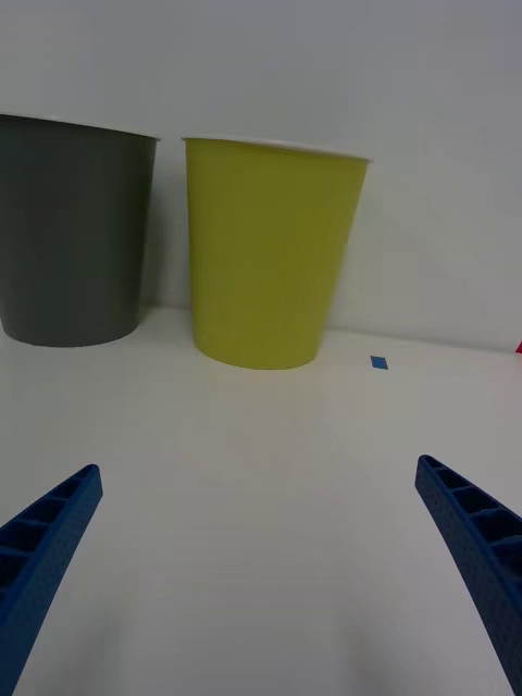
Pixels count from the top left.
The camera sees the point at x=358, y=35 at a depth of 47.7 centimetres.
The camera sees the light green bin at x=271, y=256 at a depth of 42.1 centimetres.
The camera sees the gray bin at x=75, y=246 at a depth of 42.9 centimetres.
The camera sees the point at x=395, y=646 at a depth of 20.6 centimetres.
